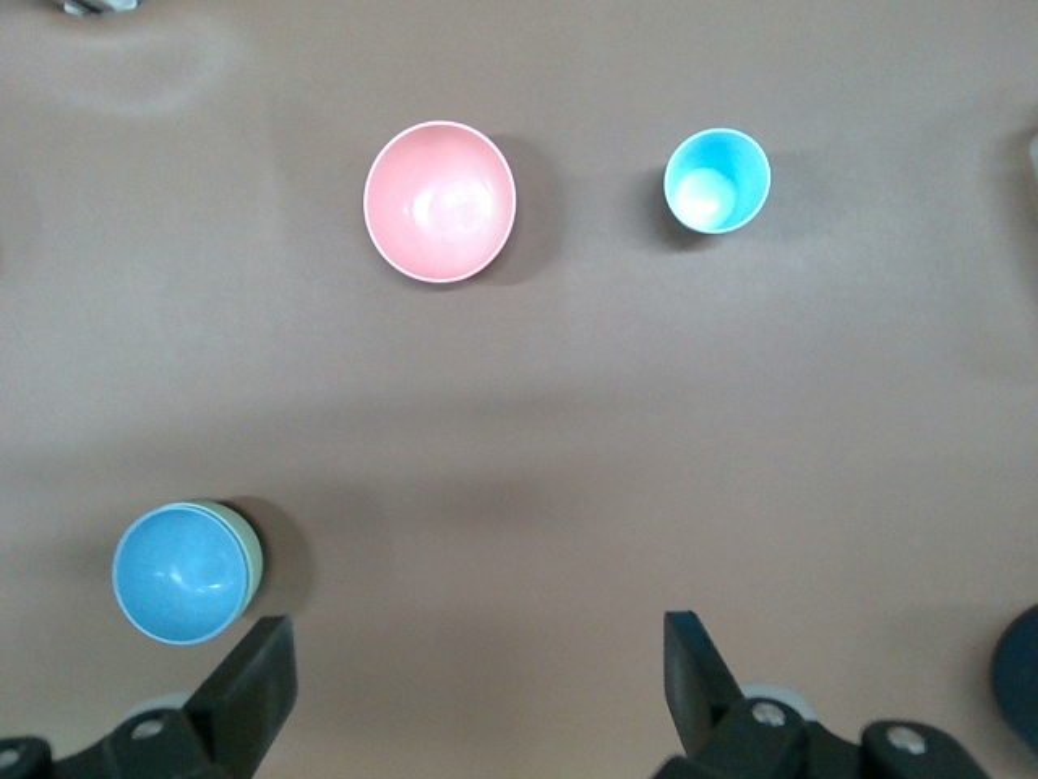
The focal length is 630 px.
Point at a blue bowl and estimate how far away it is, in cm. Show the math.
Location: (185, 576)
Edge pixels: (112, 573), (257, 573)
Size in the image = 257 - 112 = 145 px
Actual size ≈ 14.1 cm
Distance from the camera = focal length * actual size / size in the image = 630 * 14.1 / 145 = 61.3 cm
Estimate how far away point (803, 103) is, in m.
0.523
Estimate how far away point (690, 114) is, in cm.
53.9
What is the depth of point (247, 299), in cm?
63.3
